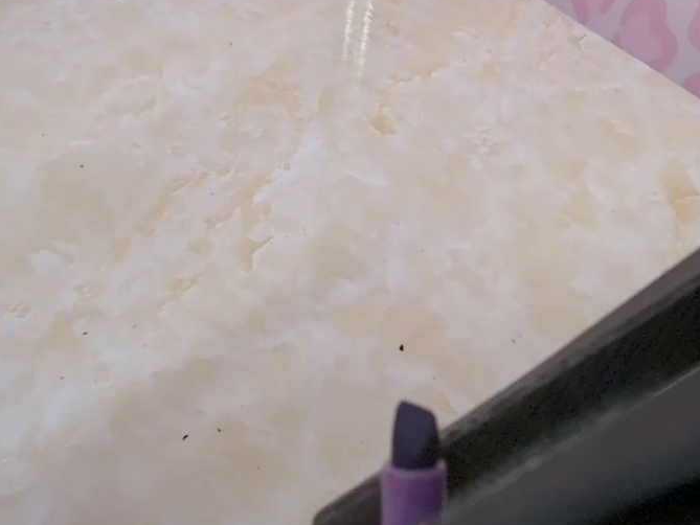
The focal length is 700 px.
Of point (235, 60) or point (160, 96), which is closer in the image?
point (160, 96)

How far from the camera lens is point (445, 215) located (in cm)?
42.6

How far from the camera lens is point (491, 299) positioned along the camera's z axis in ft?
1.268

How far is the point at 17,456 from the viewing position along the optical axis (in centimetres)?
29.7

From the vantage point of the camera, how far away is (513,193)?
448mm

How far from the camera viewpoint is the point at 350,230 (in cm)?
40.7

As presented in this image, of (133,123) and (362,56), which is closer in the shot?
(133,123)

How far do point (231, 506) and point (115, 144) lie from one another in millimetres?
227

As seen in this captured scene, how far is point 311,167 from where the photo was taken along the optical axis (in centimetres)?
44.0

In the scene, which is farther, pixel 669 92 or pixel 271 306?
pixel 669 92

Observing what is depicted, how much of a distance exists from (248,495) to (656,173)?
351mm

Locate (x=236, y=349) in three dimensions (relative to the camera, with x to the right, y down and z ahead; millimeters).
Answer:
(-54, 41, 345)

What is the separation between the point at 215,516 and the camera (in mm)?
288

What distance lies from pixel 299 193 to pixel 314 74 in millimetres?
115

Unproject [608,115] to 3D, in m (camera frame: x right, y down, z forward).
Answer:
(0.193, -0.100, 0.520)

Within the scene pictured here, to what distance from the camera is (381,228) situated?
0.413 m

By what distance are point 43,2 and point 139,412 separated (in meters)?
0.321

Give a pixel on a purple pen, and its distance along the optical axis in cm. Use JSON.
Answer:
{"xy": [413, 480], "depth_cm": 8.2}
